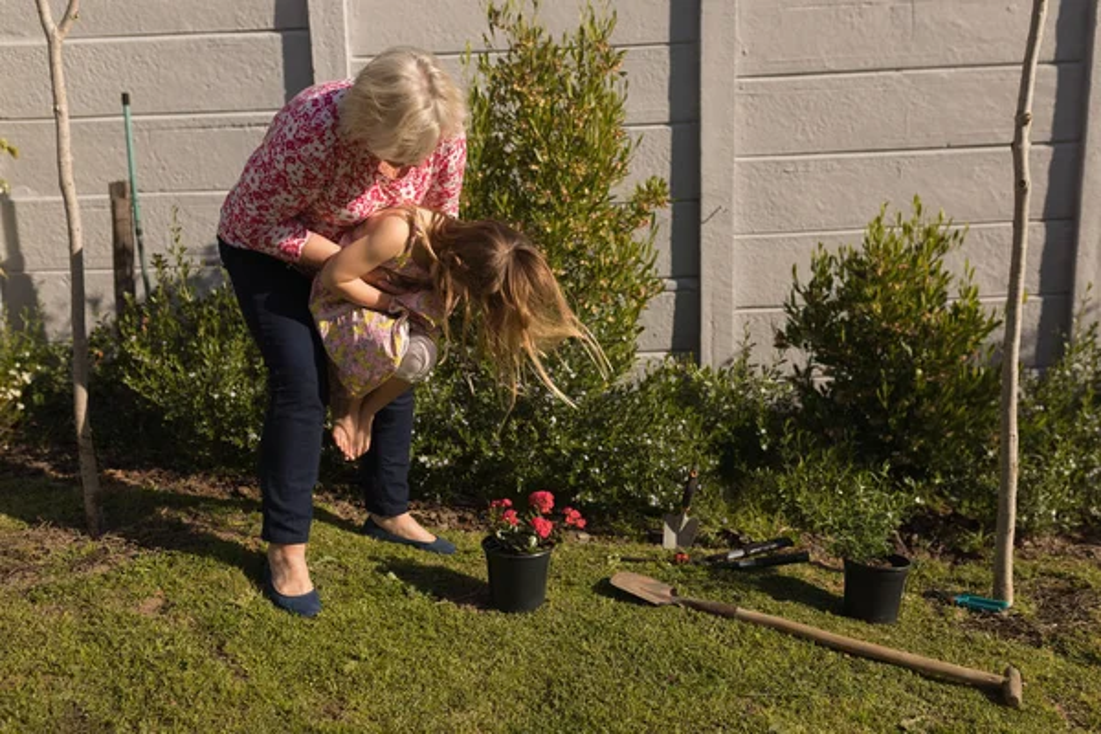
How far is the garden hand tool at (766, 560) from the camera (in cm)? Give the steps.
Edge pixels: (722, 566), (810, 555)
Real size parallel to the image plane: about 34.9 cm
Size in the image = sqrt((810 - 722)^2 + (566 - 555)^2) = 89 px
Focal length: about 930 px
Depth = focal length * real size / size in the image = 930 * 34.9 / 89 = 364.7 cm
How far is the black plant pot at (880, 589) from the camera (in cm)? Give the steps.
Edge pixels: (891, 554), (891, 624)
Real size parallel to the image plane: about 25.1 cm
Size in the image = 624 - 554 = 70 px
Depth = focal length * real size / size in the image = 930 * 25.1 / 70 = 333.5 cm
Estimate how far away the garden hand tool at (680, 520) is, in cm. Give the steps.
Edge pixels: (690, 471), (685, 548)
Real size parallel to the image plane: about 32.8 cm
Size in the image = sqrt((690 - 685)^2 + (548 - 471)^2) = 77 px
Depth = focal length * real size / size in the image = 930 * 32.8 / 77 = 396.2 cm
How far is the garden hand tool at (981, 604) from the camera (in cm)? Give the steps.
Edge pixels: (953, 597), (1008, 609)
Real size parallel to the image plane: about 20.9 cm
Size in the image = sqrt((1008 - 953)^2 + (609 - 597)^2) = 56 px
Depth = focal length * real size / size in the image = 930 * 20.9 / 56 = 347.1 cm
